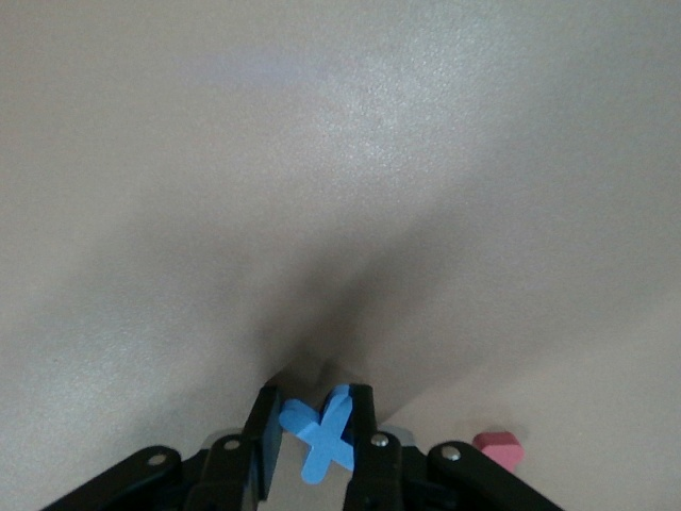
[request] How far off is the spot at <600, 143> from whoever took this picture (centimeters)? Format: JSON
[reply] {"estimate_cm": 14.4}
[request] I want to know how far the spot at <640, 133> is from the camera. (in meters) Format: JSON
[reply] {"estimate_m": 0.144}
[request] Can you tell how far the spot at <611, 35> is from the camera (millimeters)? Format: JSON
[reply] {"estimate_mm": 139}
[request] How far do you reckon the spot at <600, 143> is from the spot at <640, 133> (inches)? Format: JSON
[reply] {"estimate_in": 0.6}
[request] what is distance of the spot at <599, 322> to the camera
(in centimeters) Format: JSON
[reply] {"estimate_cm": 15.4}
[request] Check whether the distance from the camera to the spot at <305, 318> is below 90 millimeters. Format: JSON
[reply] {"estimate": false}
